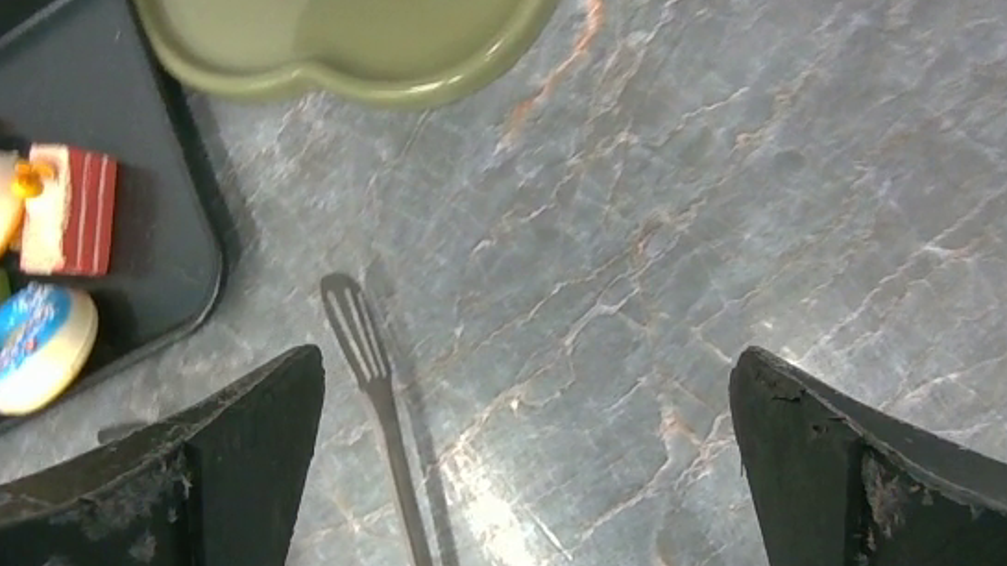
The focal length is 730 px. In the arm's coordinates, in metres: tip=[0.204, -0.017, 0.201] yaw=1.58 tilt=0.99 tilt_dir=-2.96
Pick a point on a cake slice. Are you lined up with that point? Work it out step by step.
Cake slice: at (65, 239)
Going straight down, the gripper lands at: (631, 348)
Error right in the image ≈ -0.292 m
Error up in the image ≈ 0.059 m
Image right, in the arm's axes = (cos(yaw), sin(yaw)) = (cos(1.58), sin(1.58)) = (-0.009, 1.000)
Image up, in the arm's axes = (-sin(yaw), cos(yaw)) = (-1.000, -0.009)
Move = error right × image right + error up × image up = -0.292 × (-0.009, 1.000) + 0.059 × (-1.000, -0.009) = (-0.056, -0.293) m
Target = tip + move = (0.204, -0.017) + (-0.056, -0.293) = (0.148, -0.310) m
Length of the move = √((-0.056)² + (-0.293)²) = 0.298 m
Lined up (within 0.02 m)? 0.298 ≥ 0.02, so no
